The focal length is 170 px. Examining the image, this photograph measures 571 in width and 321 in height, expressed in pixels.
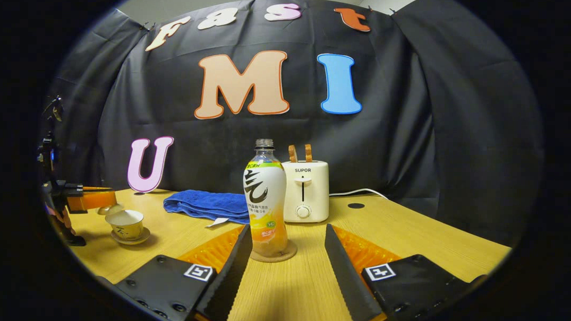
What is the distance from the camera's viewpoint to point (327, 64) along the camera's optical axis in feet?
1.982

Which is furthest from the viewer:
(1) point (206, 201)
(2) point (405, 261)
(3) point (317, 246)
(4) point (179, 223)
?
(1) point (206, 201)

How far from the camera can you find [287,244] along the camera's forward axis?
0.289 m

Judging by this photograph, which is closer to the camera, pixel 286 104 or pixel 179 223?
pixel 179 223

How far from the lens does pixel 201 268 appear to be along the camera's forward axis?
2.65 inches

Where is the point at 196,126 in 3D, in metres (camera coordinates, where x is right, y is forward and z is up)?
(-0.377, 0.634, 0.161)

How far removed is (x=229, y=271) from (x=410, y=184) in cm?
73.7

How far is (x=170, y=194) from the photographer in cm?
59.9

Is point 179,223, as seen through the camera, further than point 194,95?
No

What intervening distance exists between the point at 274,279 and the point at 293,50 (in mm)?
860

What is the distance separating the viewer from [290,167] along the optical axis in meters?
0.403

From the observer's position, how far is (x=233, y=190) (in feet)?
2.214

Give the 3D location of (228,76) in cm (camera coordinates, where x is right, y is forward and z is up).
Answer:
(-24.4, 60.3, 39.7)

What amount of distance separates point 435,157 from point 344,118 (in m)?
0.437

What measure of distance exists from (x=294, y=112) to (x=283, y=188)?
46.3 cm

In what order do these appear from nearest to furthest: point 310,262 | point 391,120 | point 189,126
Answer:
point 310,262 < point 391,120 < point 189,126

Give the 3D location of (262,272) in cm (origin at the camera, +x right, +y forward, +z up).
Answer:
(-3.7, 20.8, -19.6)

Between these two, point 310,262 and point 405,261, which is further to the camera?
point 310,262

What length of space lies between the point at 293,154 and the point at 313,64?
1.518 ft

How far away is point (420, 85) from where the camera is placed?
505 mm

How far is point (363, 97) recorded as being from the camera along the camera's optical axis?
1.961 feet

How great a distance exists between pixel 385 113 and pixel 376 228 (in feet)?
1.624

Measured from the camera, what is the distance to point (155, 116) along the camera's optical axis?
0.628 metres
